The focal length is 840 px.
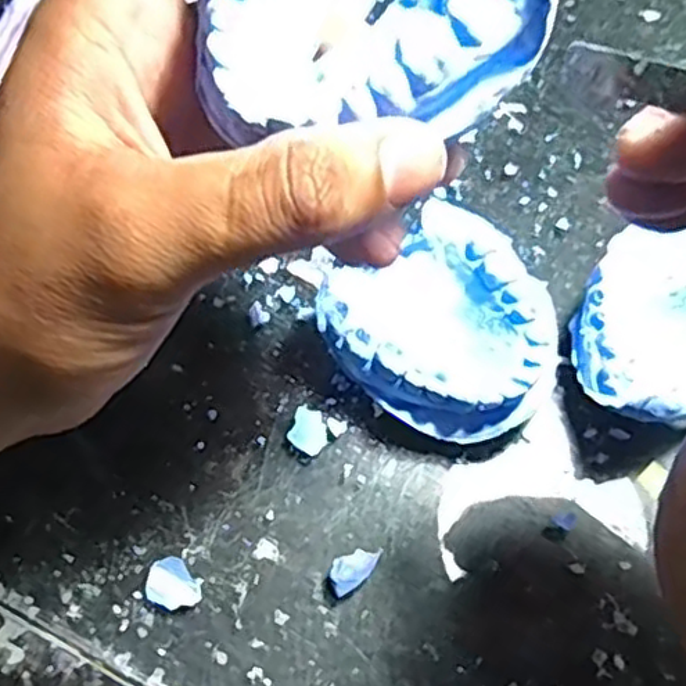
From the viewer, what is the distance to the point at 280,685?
225 mm

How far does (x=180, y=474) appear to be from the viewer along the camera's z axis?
256mm

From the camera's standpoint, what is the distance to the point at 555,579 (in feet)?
0.80

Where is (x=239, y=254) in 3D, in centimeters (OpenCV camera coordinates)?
(-2.0, -1.6, 16.2)

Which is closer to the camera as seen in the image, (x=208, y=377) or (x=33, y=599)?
(x=33, y=599)

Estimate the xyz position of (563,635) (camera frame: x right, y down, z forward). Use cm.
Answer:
(6.4, 8.5, 23.4)

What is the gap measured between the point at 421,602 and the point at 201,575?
0.215 ft

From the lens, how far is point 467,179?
12.36 inches

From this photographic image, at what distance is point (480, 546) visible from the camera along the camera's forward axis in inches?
9.68

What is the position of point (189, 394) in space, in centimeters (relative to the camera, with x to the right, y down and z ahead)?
(-5.0, 1.8, 26.9)

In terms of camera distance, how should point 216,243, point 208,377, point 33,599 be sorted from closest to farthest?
point 216,243
point 33,599
point 208,377

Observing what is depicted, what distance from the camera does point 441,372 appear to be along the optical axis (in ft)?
0.81

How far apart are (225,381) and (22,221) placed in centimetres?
11.3

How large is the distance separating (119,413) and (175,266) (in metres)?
0.12

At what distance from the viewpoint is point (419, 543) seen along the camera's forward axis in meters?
0.24

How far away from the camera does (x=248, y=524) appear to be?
24.8 centimetres

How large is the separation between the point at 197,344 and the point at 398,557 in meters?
0.10

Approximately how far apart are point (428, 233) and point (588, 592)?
0.396 feet

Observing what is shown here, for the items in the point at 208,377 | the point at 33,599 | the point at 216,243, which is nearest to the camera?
the point at 216,243

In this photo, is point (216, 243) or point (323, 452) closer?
point (216, 243)

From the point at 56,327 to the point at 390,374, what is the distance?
0.11 meters

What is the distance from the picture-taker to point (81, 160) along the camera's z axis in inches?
6.59
